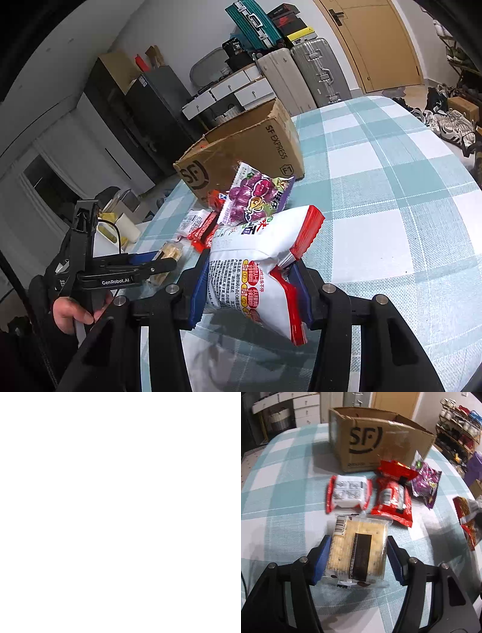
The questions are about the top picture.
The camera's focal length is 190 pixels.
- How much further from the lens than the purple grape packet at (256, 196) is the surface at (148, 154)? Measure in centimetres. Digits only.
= 218.6
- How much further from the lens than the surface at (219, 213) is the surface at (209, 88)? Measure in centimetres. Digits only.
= 126.9
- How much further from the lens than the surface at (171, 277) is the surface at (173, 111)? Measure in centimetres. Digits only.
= 149.4
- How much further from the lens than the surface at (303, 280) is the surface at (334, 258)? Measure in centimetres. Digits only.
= 7.2
